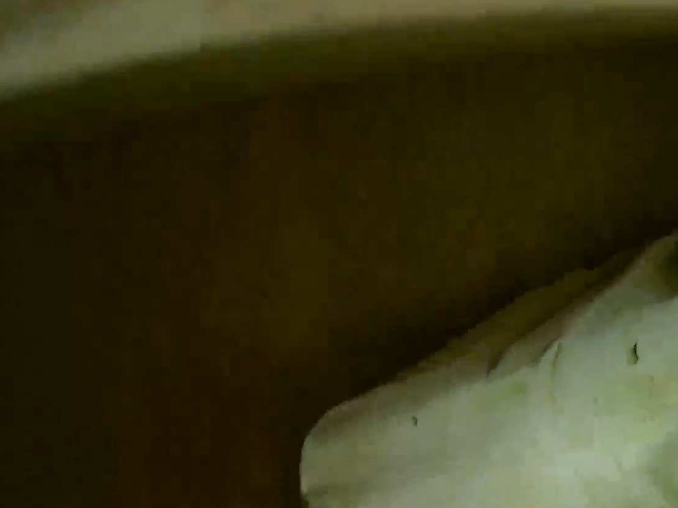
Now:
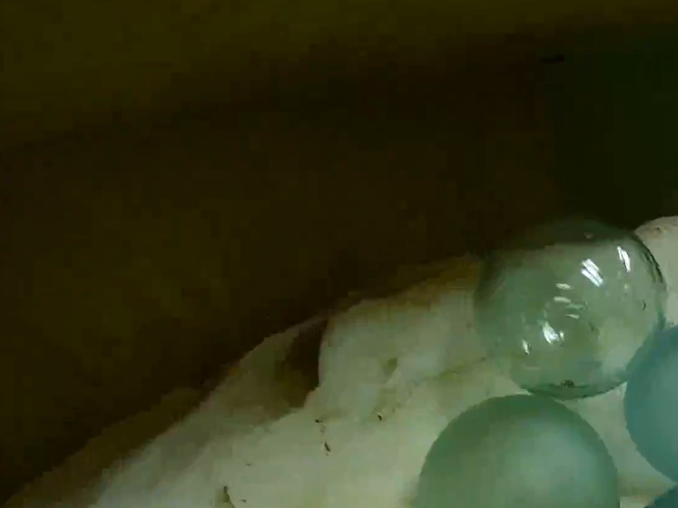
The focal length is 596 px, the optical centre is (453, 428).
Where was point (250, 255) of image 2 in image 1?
[624, 175]
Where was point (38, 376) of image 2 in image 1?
[484, 245]
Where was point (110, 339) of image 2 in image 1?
[531, 225]
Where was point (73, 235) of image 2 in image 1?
[524, 140]
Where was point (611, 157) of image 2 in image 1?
out of view
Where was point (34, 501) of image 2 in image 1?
[498, 334]
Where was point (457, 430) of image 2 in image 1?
out of view
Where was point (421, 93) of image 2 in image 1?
out of view
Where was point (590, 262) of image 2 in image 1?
out of view
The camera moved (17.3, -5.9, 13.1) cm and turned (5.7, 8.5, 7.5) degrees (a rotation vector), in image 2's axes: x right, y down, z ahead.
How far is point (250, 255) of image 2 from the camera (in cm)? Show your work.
Same point in image 1: (624, 175)
Lens distortion: too large to triangulate
Depth ≈ 37.4 cm
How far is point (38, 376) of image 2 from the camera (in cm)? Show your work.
Same point in image 1: (484, 245)
Lens distortion: too large to triangulate
Depth ≈ 30.6 cm
